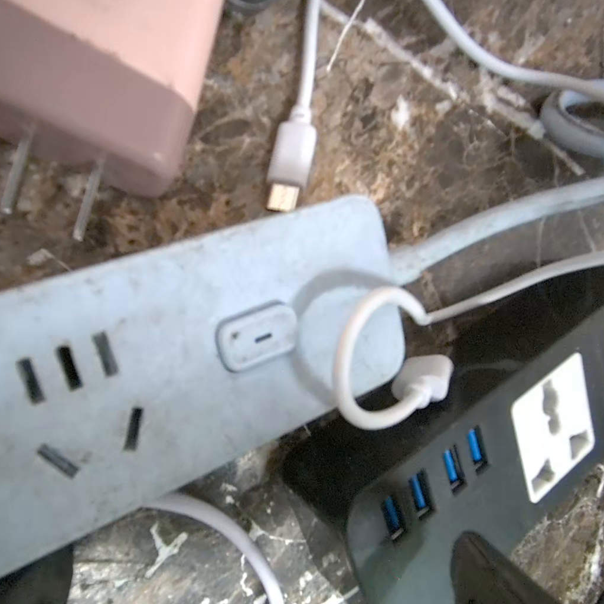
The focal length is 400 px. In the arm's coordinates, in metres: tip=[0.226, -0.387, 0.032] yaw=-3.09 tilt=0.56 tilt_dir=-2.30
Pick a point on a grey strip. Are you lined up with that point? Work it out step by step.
Grey strip: at (0, 436)
Spot straight below the gripper: (228, 514)
Error right in the image: about -0.049 m
Error up in the image: about 0.037 m
Image right, in the arm's axes = (cos(yaw), sin(yaw)) = (cos(-3.09), sin(-3.09)) = (-0.999, -0.052)
Image up, in the arm's axes = (-sin(yaw), cos(yaw)) = (0.052, -0.999)
Move = error right * image right + error up * image up = -0.049 * (-0.999, -0.052) + 0.037 * (0.052, -0.999) = (0.051, -0.034) m
Goal = tip + move = (0.226, -0.387) + (0.051, -0.034) = (0.277, -0.421) m
Length of the move = sqrt(0.051^2 + (-0.034)^2) = 0.061 m
Lined up (within 0.02 m)? 0.061 >= 0.02, so no
